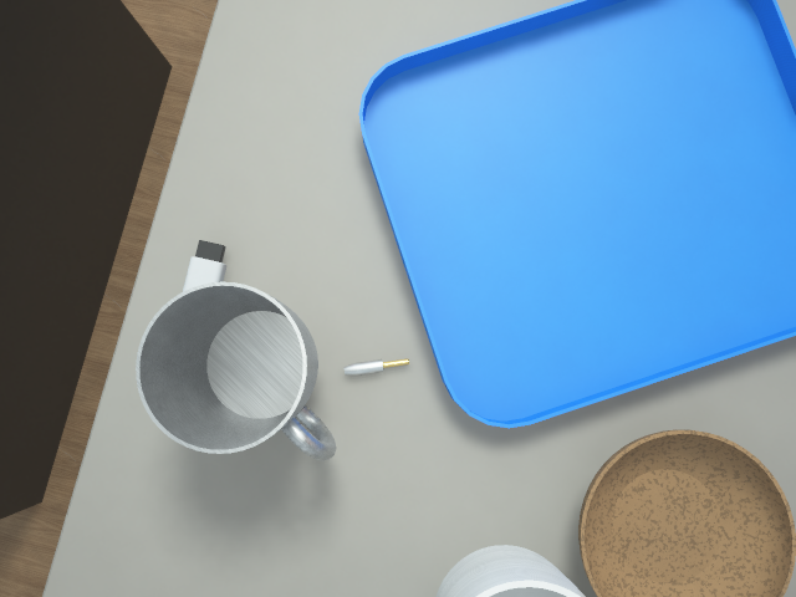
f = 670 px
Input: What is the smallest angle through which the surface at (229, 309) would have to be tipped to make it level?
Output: About 83°.
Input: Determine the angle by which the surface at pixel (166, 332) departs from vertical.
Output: About 1°.
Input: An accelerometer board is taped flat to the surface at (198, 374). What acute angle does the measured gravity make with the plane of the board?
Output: About 8°.
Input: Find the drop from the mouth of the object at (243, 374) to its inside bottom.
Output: About 4 in.
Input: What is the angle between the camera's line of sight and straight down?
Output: About 5°.
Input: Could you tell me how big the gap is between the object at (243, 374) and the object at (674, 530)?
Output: About 6 in.
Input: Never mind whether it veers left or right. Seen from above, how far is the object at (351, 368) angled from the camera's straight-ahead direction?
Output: About 81°.
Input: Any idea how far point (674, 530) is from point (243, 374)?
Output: About 12 in.
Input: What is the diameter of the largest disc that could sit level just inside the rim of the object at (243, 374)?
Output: About 3 in.
